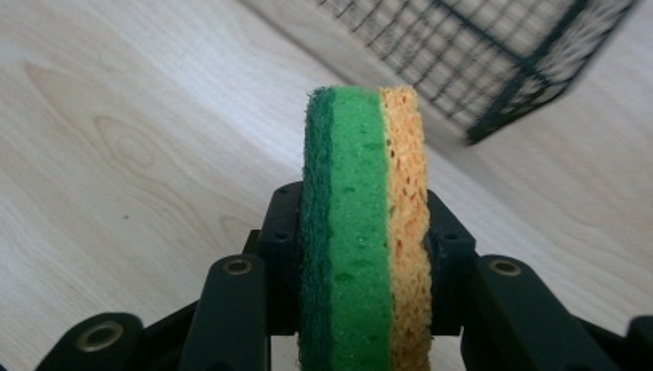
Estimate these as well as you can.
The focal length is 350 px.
Input: How far into the scene is pixel (265,77), counting from the camera?
a) 0.339 m
b) 0.129 m
c) 0.080 m
d) 0.210 m
Output: d
Input: How far into the scene is the sponge located at (365,236), counting from the camera?
a) 0.072 m
b) 0.045 m
Output: a
Input: How far into the scene is pixel (642,180), counting from the camera?
a) 0.144 m
b) 0.294 m
c) 0.206 m
d) 0.419 m
Output: c
Input: How far into the scene is pixel (276,174), counting from the camera?
a) 0.319 m
b) 0.201 m
Output: b
